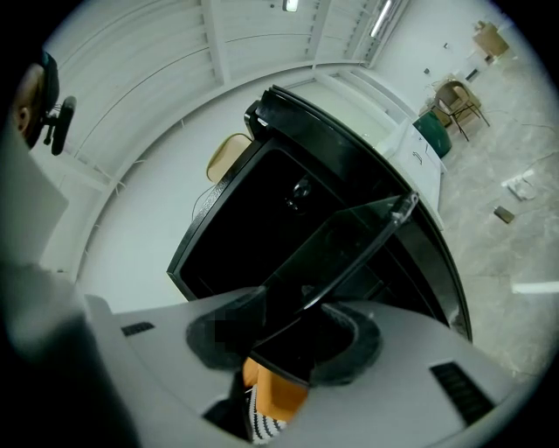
depth at the surface at <188, 208> ... 0.951 m
depth at the surface at <373, 150> ... 0.102 m
depth at the surface at <177, 189> ... 0.979 m
depth at the surface at <175, 230> ... 0.908 m
depth at the surface at <211, 118> ... 1.174 m
depth at the surface at <196, 241> ... 0.206 m
the surface at <242, 106> distance from viewpoint ... 1.245 m
